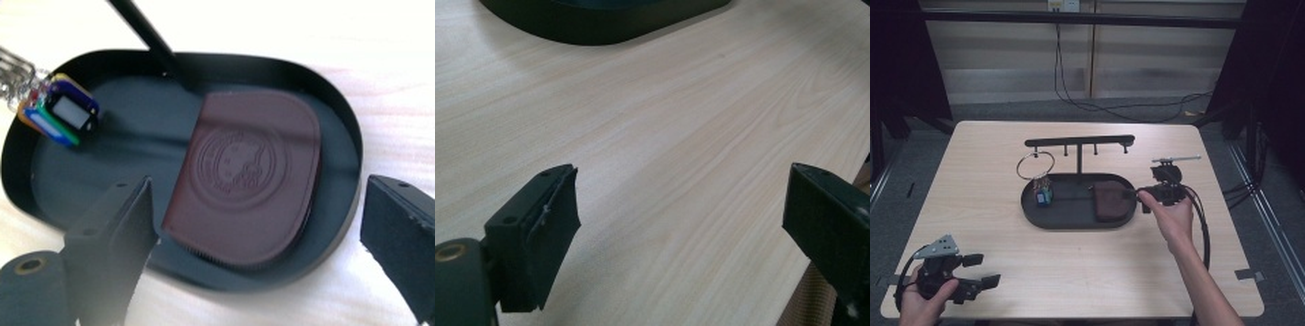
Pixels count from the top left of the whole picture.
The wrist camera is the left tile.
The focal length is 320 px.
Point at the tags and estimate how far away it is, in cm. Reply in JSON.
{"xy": [58, 110], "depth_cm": 24.6}
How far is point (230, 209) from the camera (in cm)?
18.3
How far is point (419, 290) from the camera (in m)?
0.075
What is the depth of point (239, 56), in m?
0.222
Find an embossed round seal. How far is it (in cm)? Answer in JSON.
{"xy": [246, 182], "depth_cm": 18.6}
